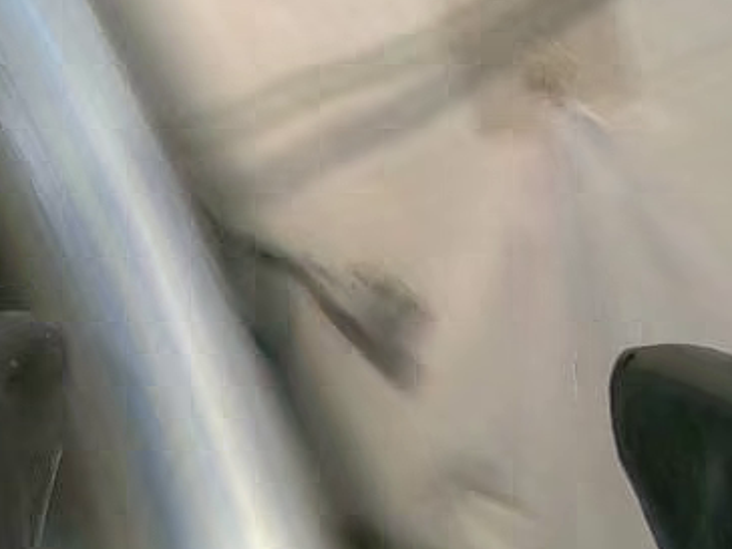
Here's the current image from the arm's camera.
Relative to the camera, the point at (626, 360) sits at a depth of 0.106 m.
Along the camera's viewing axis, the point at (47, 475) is 0.088 m out.
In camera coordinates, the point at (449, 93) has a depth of 0.436 m.
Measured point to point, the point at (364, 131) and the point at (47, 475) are 0.370 m apart.
